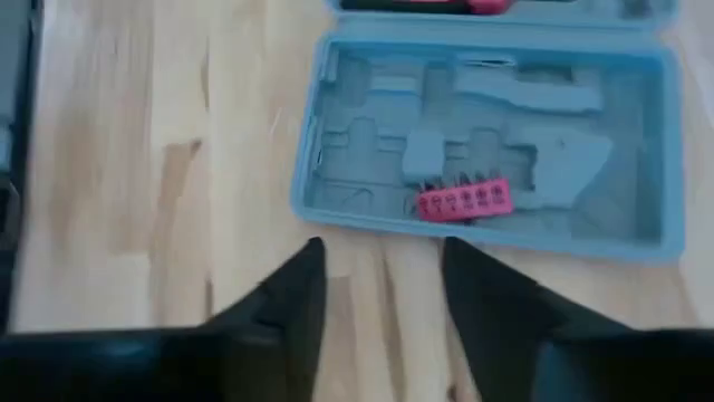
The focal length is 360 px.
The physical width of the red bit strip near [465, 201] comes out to 0.020 m.
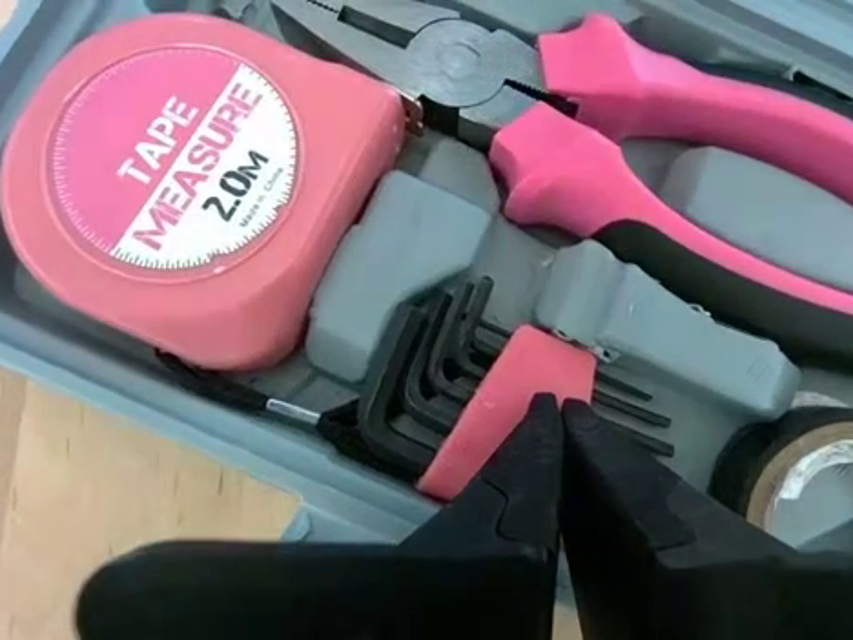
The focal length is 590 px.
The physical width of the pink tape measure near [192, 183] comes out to 0.055 m.
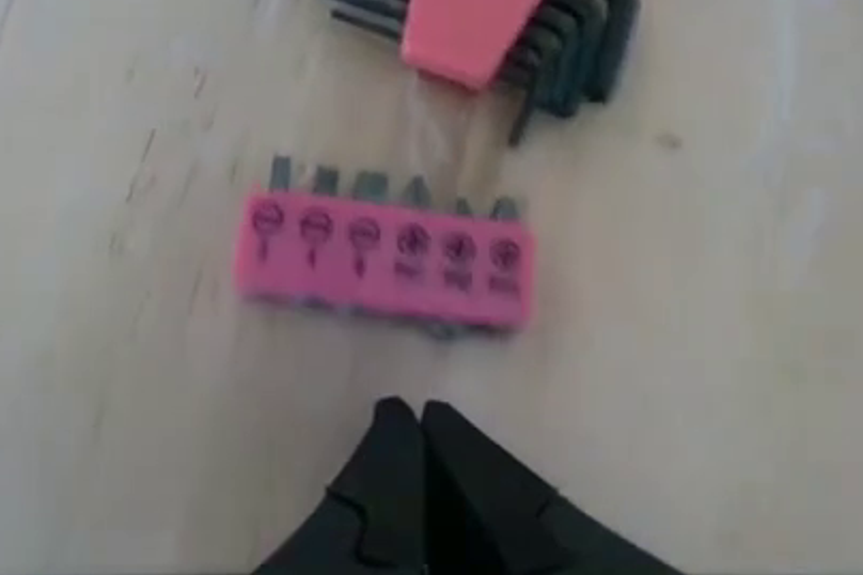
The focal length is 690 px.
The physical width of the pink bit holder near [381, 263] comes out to 0.018 m.
